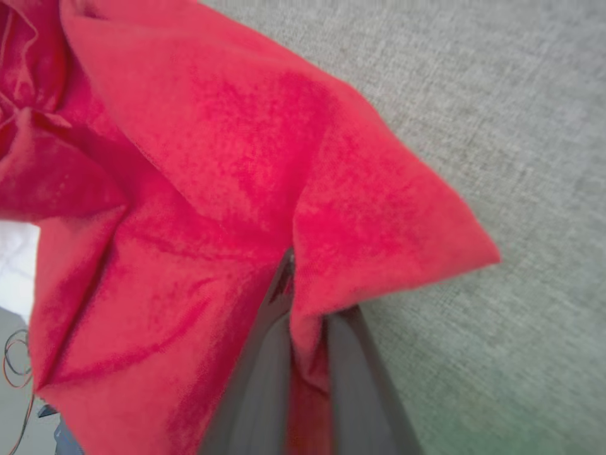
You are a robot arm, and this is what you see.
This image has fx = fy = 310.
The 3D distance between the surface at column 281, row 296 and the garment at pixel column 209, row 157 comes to 4.8 centimeters.
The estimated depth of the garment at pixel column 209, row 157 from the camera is 9.5 centimeters.
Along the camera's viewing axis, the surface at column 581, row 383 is 7.4 centimeters out.
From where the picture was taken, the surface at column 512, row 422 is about 7.9 centimeters away.
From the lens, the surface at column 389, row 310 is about 9.2 centimeters away.
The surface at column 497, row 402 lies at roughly 8.1 centimeters from the camera.
